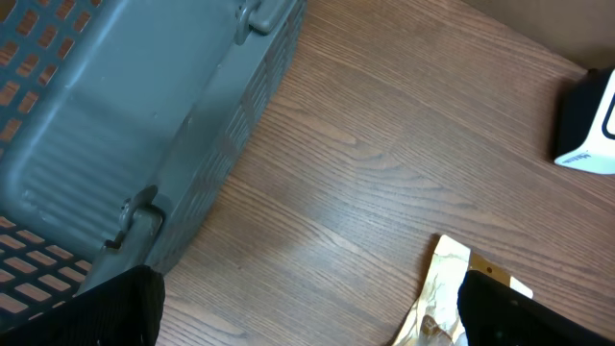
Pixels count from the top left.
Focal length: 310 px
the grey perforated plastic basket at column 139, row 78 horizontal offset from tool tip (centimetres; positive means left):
+21.3
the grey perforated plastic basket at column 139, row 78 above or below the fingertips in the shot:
above
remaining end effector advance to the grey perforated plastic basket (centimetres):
33.4
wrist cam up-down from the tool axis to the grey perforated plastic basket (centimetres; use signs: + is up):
+0.8
